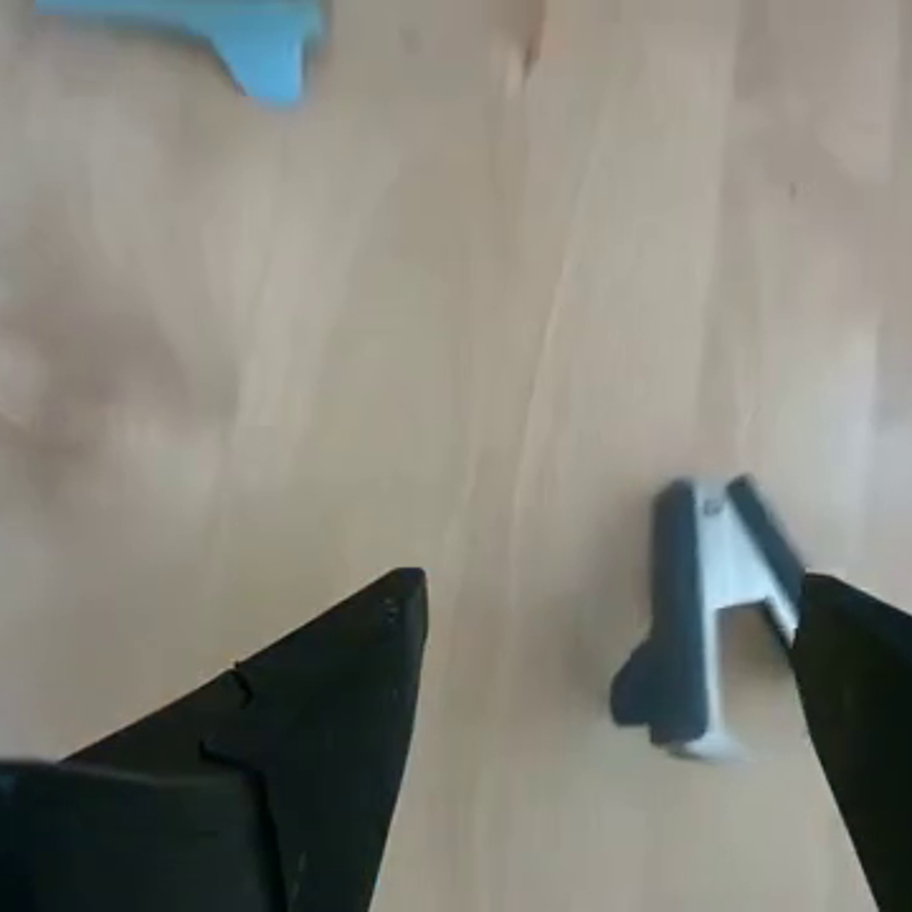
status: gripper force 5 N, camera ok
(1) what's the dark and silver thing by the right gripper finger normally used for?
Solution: pulling out staples
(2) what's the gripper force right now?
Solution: the gripper force is 5 N.
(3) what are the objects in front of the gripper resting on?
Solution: they're resting on a light wooden surface.
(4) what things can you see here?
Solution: a dark and silver staple remover, part of a light blue object, a wooden surface and two black gripper fingers.
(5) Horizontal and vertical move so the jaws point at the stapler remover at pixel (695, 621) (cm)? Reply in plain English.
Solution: The alignment correction needed for the stapler remover at pixel (695, 621) in the gripper's frame is 2.2 cm right and 2.7 cm down.
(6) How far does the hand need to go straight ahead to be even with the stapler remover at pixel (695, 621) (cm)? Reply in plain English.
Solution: Along the gripper's pointing direction, the stapler remover at pixel (695, 621) lies ahead of the fingertips by 4.2 cm.
